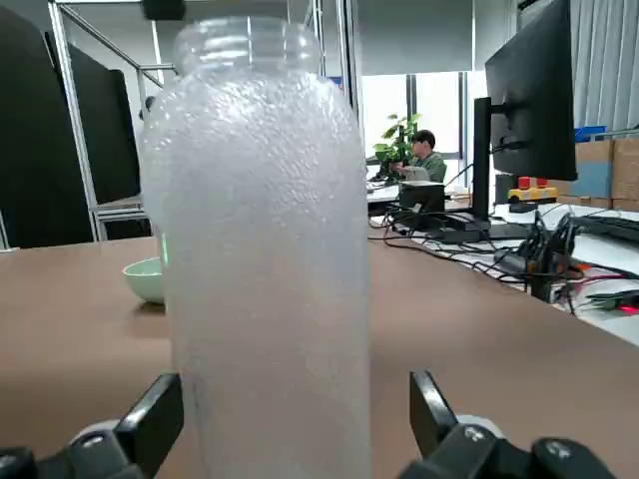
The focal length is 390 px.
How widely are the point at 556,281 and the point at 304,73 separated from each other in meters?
0.53

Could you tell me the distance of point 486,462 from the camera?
86mm

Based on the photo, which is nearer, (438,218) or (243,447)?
(243,447)

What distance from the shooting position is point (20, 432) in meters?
0.32

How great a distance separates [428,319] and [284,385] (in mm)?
371

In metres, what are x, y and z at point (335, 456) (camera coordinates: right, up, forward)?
(0.006, -0.084, 0.150)

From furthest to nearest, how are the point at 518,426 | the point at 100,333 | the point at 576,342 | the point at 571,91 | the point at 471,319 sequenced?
the point at 571,91, the point at 100,333, the point at 471,319, the point at 576,342, the point at 518,426

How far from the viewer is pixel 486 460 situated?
0.09m

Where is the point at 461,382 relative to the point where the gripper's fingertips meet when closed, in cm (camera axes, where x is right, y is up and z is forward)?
(13.3, -7.1, 18.5)

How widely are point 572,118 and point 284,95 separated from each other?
71.7 centimetres

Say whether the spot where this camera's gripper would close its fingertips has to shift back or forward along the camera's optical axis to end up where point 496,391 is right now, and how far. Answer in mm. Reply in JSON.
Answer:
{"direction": "forward", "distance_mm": 168}

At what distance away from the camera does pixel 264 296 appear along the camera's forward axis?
133mm

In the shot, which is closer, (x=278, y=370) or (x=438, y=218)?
(x=278, y=370)

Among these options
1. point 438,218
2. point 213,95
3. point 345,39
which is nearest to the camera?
point 213,95

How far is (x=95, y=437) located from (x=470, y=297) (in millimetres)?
516

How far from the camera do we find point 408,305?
1.725 feet

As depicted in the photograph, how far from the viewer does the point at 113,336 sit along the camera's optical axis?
493mm

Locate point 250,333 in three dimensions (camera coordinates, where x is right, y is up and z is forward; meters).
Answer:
(-0.025, -0.032, 0.135)

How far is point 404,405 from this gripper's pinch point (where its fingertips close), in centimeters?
19.4

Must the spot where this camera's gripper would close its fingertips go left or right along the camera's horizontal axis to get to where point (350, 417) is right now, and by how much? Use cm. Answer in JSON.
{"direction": "right", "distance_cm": 2.0}

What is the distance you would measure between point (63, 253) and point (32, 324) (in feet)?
2.08

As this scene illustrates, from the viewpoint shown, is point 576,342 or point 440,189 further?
point 440,189

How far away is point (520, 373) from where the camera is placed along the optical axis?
348mm

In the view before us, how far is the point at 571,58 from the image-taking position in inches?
25.31

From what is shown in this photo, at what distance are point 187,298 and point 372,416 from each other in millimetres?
225

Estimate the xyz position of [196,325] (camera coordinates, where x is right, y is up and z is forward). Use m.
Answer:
(-0.044, -0.030, 0.138)

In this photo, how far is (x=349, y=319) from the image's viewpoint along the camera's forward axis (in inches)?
5.80
